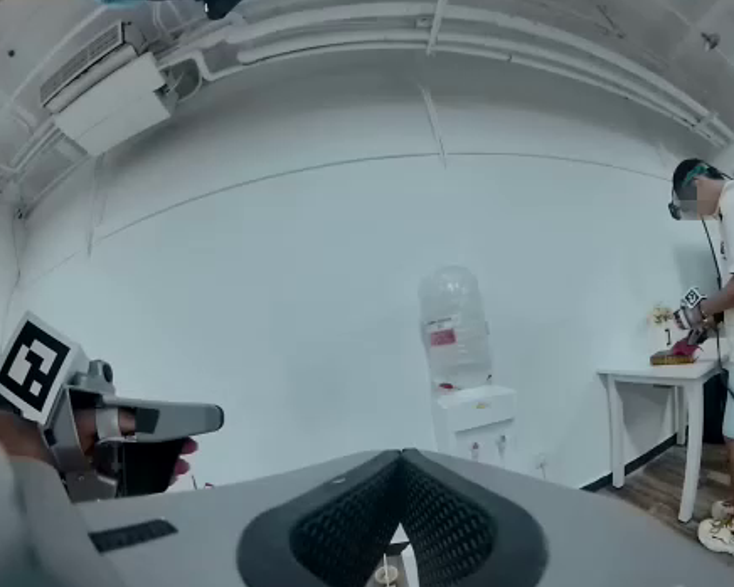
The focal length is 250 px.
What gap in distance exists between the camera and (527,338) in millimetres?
1123

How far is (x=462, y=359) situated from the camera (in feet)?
2.959

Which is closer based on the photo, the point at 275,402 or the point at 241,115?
the point at 275,402

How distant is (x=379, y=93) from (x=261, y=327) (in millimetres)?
1686

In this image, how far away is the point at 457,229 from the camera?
1.287 meters

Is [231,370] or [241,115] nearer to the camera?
[231,370]

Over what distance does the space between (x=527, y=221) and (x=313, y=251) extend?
1200 millimetres

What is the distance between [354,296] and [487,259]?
714 mm

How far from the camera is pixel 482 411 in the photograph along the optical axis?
0.800 meters

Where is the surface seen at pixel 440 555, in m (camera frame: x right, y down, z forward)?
(0.022, 0.090, 0.058)

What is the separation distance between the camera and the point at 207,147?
5.103ft

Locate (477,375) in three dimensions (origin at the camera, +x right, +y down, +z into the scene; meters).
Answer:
(0.428, 0.320, 0.896)

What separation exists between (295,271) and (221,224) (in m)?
0.575

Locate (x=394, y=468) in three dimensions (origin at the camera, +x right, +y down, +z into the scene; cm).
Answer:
(1.0, 7.4, 9.2)

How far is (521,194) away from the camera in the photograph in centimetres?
131.9

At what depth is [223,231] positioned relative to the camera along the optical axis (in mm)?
1390

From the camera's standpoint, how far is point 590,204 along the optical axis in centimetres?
128.5

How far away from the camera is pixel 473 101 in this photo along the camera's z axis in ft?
4.977

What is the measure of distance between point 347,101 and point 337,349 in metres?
1.602

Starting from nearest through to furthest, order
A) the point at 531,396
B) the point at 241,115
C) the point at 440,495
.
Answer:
the point at 440,495, the point at 531,396, the point at 241,115

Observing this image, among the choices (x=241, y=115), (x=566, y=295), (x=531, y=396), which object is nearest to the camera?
(x=531, y=396)

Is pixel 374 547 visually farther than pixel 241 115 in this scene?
No

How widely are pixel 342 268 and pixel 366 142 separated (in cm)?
81.7
